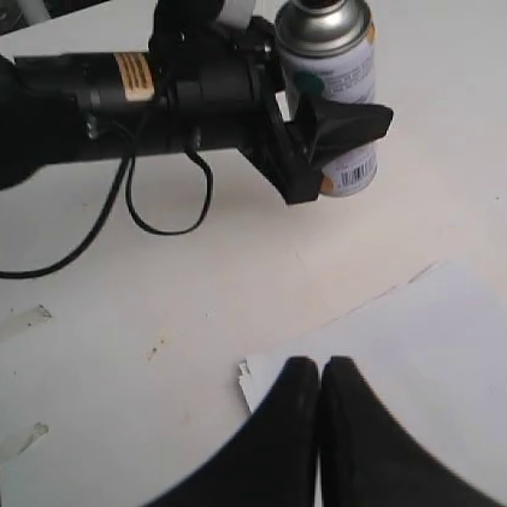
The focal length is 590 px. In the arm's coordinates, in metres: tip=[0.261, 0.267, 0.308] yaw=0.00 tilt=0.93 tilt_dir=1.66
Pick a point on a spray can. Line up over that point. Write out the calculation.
Spray can: pixel (326, 36)
Spot straight below the gripper: below the picture
Error right in the picture ~ -0.004 m
Error up in the picture ~ 0.284 m
Picture right, in the arm's axes = (cos(yaw), sin(yaw)) = (cos(0.00), sin(0.00)) = (1.000, 0.000)
Picture up, in the arm's axes = (-sin(yaw), cos(yaw)) = (0.000, 1.000)
Move = error right * picture right + error up * picture up = -0.004 * (1.000, 0.000) + 0.284 * (0.000, 1.000) = (-0.004, 0.284) m
Target = tip + move = (0.261, 0.267) + (-0.004, 0.284) = (0.257, 0.551) m
Distance to move = sqrt((-0.004)**2 + 0.284**2) = 0.284 m
Lined up to begin with (within 0.02 m)? 0.284 >= 0.02, so no
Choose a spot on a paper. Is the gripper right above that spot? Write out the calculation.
Paper: pixel (436, 346)
Spot straight below the gripper: below the picture
Error right in the picture ~ 0.070 m
Error up in the picture ~ 0.172 m
Picture right, in the arm's axes = (cos(yaw), sin(yaw)) = (cos(0.00), sin(0.00)) = (1.000, 0.000)
Picture up, in the arm's axes = (-sin(yaw), cos(yaw)) = (0.000, 1.000)
Move = error right * picture right + error up * picture up = 0.070 * (1.000, 0.000) + 0.172 * (0.000, 1.000) = (0.070, 0.172) m
Target = tip + move = (0.261, 0.267) + (0.070, 0.172) = (0.331, 0.439) m
Distance to move = sqrt(0.070**2 + 0.172**2) = 0.186 m
Lined up (within 0.02 m)? 0.186 >= 0.02, so no
